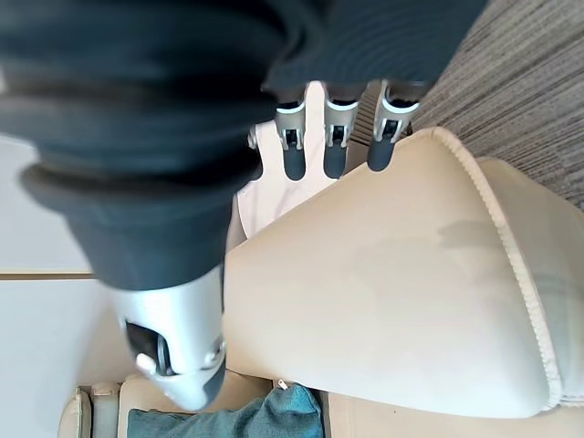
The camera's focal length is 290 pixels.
[request] is the spot at pixel (x=80, y=380) closer than 200 cm to the camera
Answer yes or no.
[reply] Yes.
[request] Going by depth from the camera, is the spot at pixel (x=125, y=221) the nearer one relative to the spot at pixel (x=509, y=80)? Answer yes or no.
[reply] Yes.
[request] Can you tell if the spot at pixel (x=558, y=145) is more than 31 cm away from the camera? Answer yes or no.
[reply] Yes.
[request] What's the straight distance from the spot at pixel (x=509, y=80) over to the spot at pixel (x=80, y=380)?
[reply] Roughly 125.1 cm.
